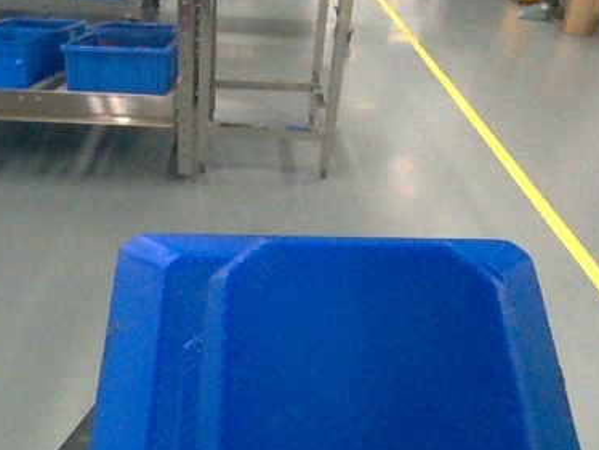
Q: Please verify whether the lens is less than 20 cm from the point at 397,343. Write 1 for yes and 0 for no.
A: 1
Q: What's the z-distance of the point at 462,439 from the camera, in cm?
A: 6.3 cm
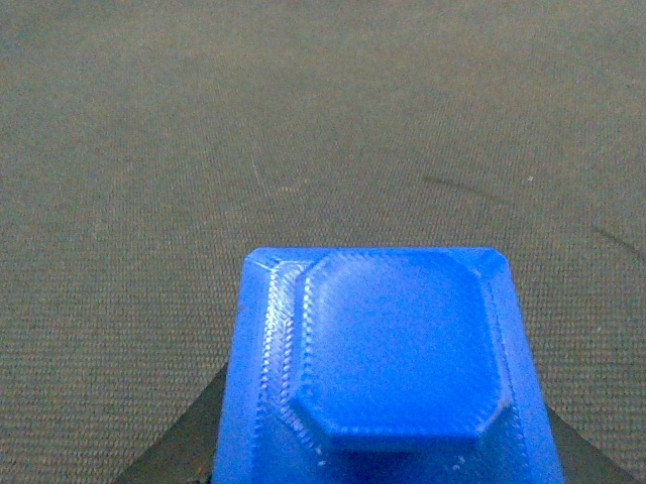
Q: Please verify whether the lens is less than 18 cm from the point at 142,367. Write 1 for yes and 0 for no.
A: 1
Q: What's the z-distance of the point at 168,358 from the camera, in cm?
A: 14.1 cm
